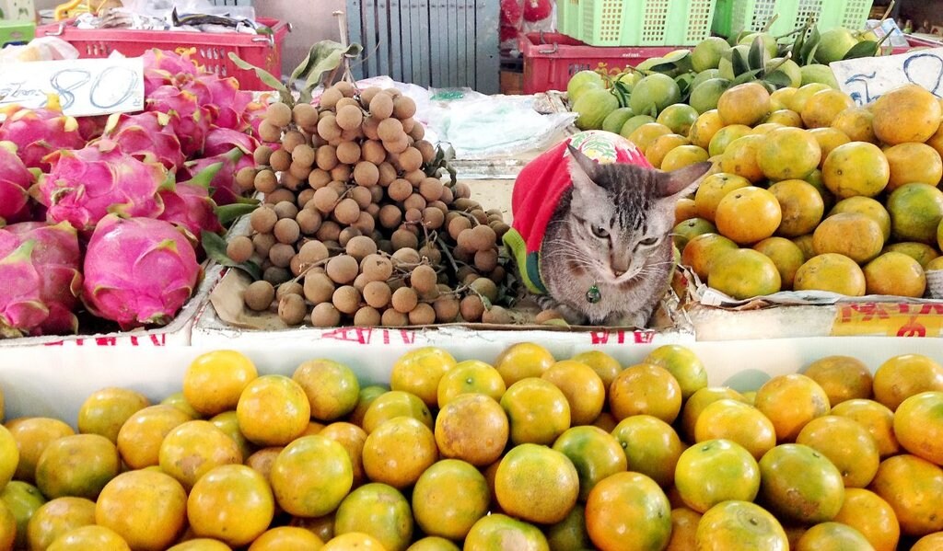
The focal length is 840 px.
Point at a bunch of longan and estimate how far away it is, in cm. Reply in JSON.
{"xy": [366, 221], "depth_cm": 91.1}
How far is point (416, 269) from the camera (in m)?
0.836
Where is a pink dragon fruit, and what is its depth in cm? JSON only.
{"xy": [99, 186], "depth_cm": 81.6}
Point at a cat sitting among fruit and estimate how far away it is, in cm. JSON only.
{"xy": [598, 229], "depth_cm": 85.8}
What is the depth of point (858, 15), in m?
1.688
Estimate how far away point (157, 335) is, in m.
0.769
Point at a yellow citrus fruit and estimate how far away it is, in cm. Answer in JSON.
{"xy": [311, 476], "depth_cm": 58.9}
